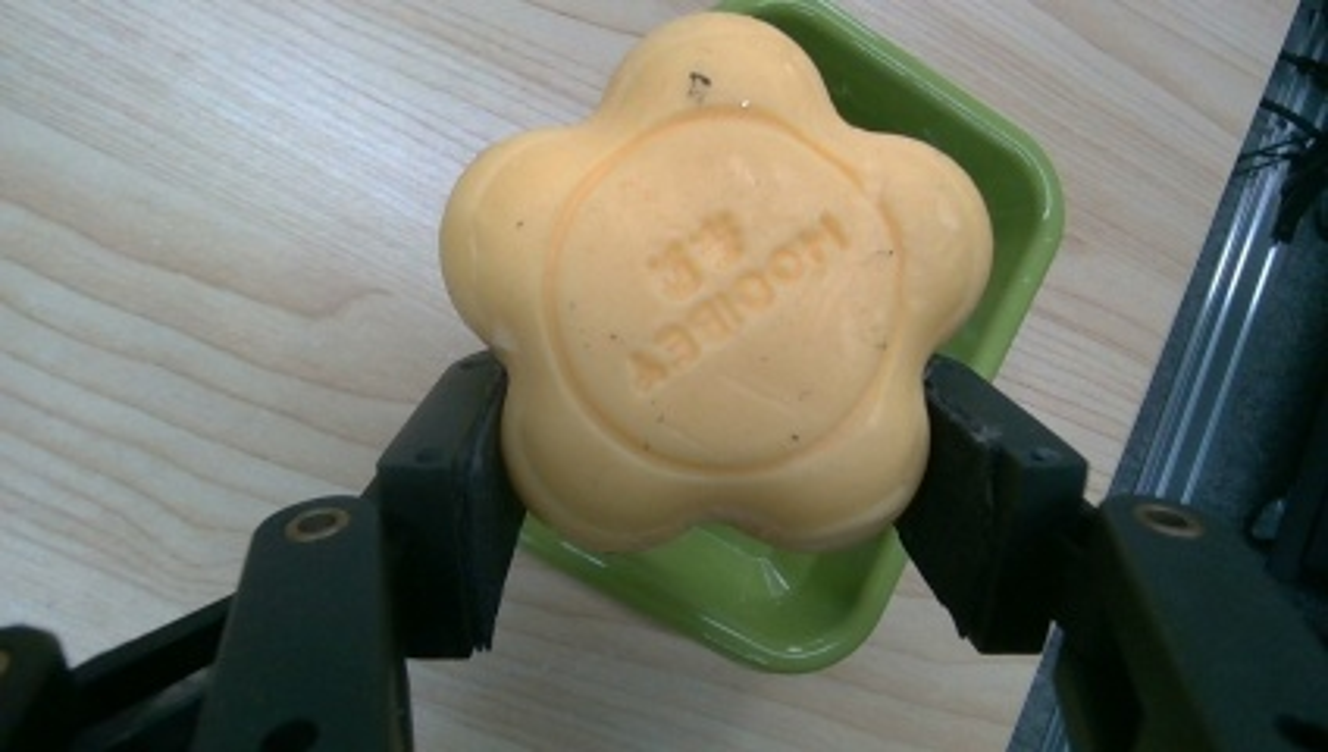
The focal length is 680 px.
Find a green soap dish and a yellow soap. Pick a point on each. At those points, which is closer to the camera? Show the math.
Green soap dish: pixel (781, 606), depth ~ 15.2 cm
Yellow soap: pixel (715, 252), depth ~ 7.1 cm
Compare the depths: 7.1 < 15.2
Answer: yellow soap
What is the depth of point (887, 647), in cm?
17.9
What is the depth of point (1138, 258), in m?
0.198
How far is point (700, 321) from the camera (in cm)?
7.2
